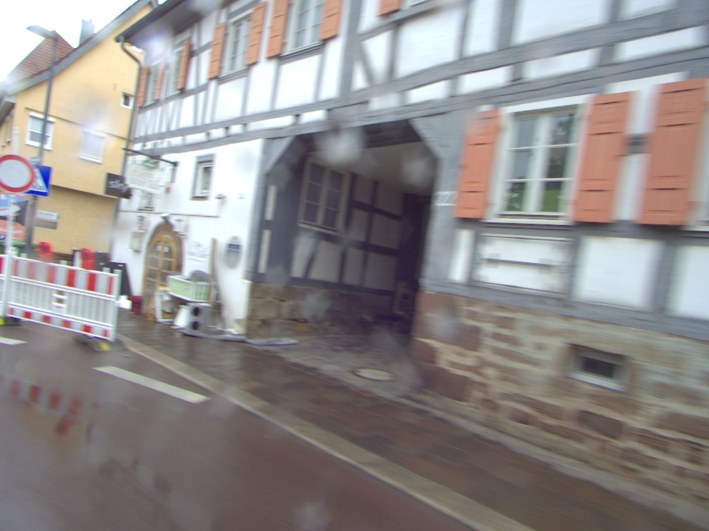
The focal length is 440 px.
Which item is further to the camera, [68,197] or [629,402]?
[68,197]

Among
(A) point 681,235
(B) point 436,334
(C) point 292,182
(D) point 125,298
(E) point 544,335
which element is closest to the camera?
(A) point 681,235

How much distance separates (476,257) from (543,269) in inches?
30.7

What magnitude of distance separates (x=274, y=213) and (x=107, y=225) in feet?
47.0

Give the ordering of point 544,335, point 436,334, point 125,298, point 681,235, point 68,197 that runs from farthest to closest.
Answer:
point 68,197, point 125,298, point 436,334, point 544,335, point 681,235

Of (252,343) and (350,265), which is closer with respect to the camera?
(252,343)

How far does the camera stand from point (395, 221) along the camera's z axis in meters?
10.5

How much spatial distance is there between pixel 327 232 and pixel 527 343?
207 inches

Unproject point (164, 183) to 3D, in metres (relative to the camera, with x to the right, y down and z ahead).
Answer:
(-4.42, -1.85, 9.98)

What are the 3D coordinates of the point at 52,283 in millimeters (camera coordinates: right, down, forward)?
(-4502, 260, 6266)

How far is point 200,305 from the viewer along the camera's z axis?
7.73 m

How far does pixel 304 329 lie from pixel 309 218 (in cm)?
221

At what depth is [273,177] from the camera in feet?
26.3

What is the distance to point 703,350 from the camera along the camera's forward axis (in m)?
3.77

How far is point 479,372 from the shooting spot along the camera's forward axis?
16.3 feet

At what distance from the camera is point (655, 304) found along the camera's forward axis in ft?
13.2

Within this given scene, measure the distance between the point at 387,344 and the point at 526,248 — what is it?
480 centimetres

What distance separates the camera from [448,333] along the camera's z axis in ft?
17.3

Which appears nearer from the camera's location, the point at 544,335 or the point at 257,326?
the point at 544,335

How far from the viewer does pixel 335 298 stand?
30.1ft

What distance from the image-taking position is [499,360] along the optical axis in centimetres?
483

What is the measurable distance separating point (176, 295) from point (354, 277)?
3.71m

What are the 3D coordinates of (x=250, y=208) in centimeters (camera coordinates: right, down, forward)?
(-194, -102, 803)
